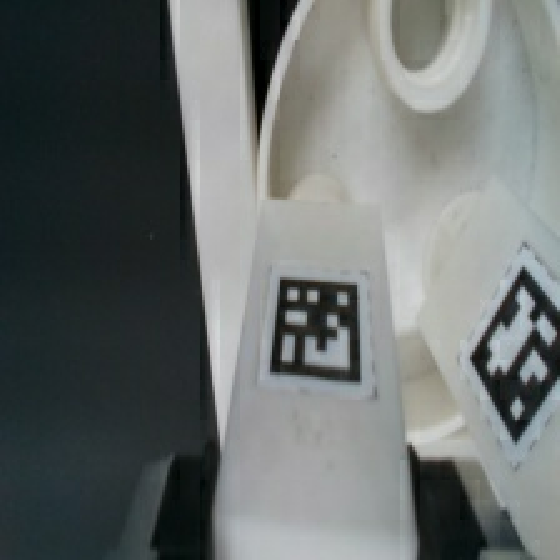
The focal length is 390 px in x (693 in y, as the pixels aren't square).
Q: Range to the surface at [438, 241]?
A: 0.151 meters.
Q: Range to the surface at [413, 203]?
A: 0.148 meters.
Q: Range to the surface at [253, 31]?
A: 0.145 meters.
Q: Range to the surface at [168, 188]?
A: 0.160 meters.
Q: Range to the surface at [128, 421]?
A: 0.183 meters.
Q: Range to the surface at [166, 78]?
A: 0.152 meters.
